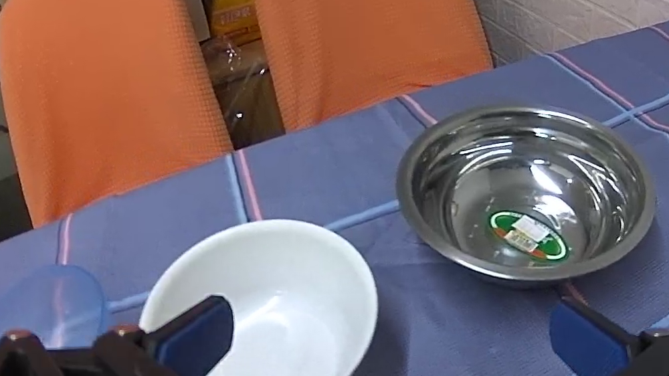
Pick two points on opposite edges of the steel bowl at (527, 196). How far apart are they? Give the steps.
Real span ≈ 14.0 cm
Edges: (396, 178), (654, 213)
Apparent span = √((654 − 396)² + (213 − 178)²) = 260 px
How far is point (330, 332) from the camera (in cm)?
24.5
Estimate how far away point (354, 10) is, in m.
0.783
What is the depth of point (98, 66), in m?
0.643
